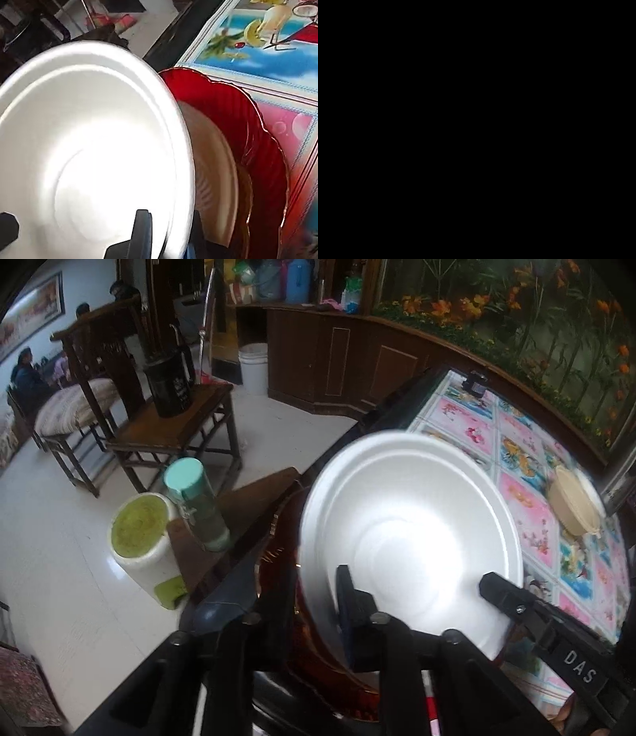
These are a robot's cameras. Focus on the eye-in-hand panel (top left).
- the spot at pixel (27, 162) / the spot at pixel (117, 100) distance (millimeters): 73
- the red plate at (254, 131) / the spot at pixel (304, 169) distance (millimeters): 51
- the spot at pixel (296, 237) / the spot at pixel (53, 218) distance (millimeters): 142
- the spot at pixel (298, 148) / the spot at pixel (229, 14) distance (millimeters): 170
